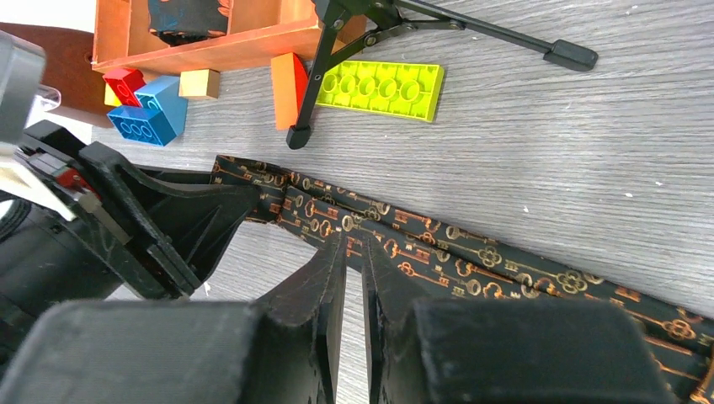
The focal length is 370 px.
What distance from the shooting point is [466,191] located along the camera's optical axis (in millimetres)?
211

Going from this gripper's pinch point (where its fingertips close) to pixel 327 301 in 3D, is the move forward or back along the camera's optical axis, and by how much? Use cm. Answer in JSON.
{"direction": "back", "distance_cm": 6.5}

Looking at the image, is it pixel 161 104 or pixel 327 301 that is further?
pixel 161 104

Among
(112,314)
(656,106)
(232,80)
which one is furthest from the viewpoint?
(232,80)

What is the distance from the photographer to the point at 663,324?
0.494 feet

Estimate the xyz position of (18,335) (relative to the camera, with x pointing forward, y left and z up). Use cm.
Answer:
(15.3, 14.5, -5.6)

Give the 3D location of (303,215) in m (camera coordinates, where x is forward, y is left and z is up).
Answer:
(0.268, 0.041, -0.009)

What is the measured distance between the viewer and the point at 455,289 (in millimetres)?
197

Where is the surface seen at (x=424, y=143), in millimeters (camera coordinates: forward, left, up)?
(227, -41, 37)

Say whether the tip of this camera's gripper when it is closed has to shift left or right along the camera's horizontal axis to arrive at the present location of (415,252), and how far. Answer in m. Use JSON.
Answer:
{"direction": "right", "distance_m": 0.036}

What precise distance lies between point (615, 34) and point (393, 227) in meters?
0.149

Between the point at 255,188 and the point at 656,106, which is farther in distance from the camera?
the point at 255,188

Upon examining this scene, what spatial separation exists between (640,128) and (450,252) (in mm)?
107

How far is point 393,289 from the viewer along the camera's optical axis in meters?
0.089

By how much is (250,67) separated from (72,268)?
22.0cm

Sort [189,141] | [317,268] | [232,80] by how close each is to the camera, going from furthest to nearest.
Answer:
[189,141], [232,80], [317,268]

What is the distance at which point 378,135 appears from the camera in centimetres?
24.7

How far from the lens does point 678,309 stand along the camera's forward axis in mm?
150

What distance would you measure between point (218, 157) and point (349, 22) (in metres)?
0.127

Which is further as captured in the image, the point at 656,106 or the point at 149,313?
the point at 656,106

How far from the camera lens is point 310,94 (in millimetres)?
243

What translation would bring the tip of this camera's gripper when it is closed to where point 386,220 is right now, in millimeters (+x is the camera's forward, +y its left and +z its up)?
(83, -21, 5)

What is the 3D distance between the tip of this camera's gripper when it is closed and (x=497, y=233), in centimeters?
9.5

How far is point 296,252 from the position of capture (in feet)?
0.950

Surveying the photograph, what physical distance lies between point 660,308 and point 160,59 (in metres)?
0.395

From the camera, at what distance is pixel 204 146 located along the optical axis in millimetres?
365

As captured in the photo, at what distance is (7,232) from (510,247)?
237 millimetres
